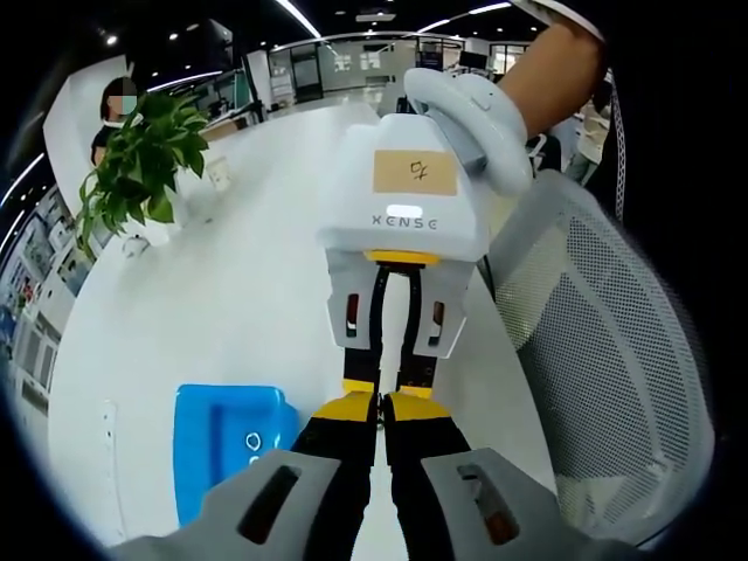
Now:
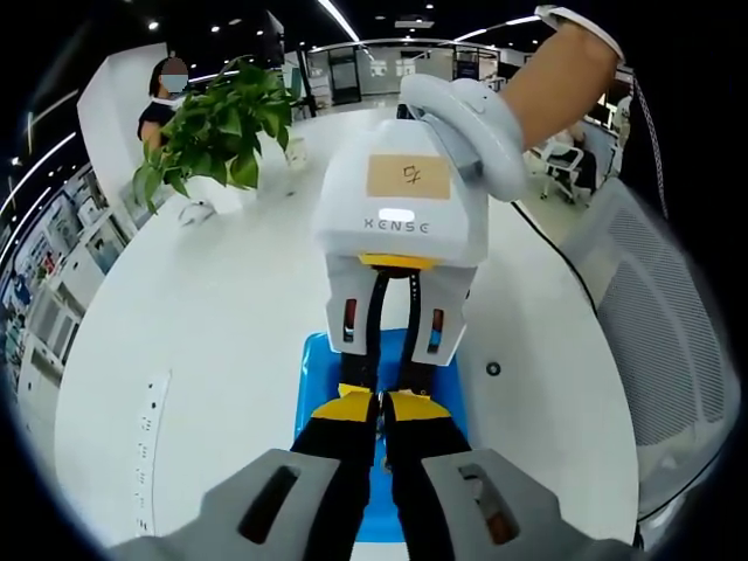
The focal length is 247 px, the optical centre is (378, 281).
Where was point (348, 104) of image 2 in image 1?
[310, 102]
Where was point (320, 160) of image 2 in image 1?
[246, 178]
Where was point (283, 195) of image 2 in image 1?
[203, 222]
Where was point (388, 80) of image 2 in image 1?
[352, 74]
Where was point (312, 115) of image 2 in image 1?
[260, 120]
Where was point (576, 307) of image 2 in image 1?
[486, 345]
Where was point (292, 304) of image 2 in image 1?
[189, 345]
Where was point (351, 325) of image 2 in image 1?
moved
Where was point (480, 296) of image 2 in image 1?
hidden
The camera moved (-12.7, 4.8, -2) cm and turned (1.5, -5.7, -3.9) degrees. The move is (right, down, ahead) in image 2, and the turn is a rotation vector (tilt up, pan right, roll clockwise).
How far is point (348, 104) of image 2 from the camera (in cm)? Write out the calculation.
Same point in image 1: (310, 102)
Lens distortion: too large to triangulate
Depth ≈ 442.7 cm
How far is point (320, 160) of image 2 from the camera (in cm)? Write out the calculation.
Same point in image 1: (246, 178)
Lens distortion: too large to triangulate
Depth ≈ 63.5 cm
